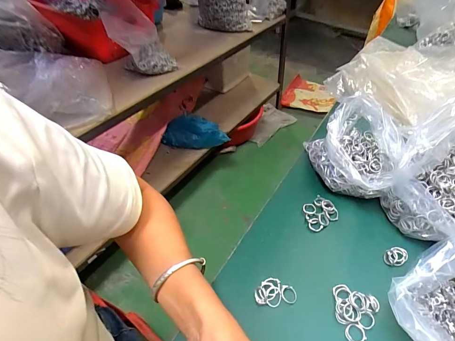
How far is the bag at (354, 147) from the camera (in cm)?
46.3
